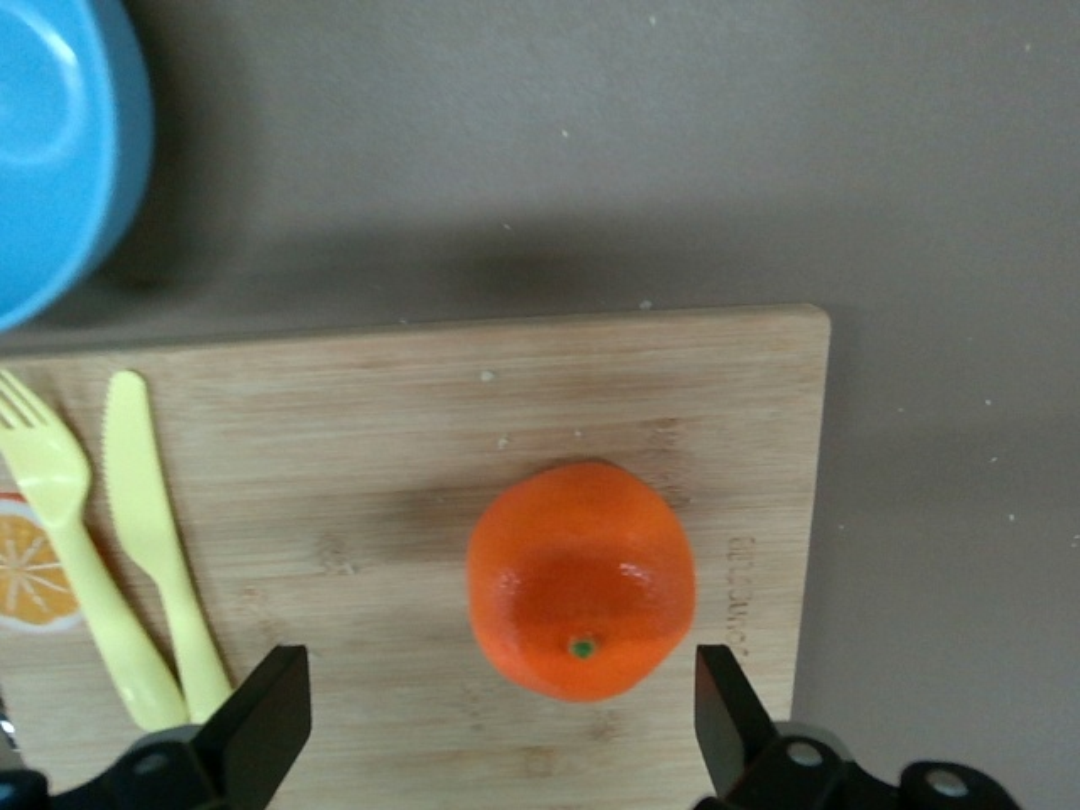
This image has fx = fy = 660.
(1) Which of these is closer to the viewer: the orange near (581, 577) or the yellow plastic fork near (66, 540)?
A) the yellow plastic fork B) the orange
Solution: B
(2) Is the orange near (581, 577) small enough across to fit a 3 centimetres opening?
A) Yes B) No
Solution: B
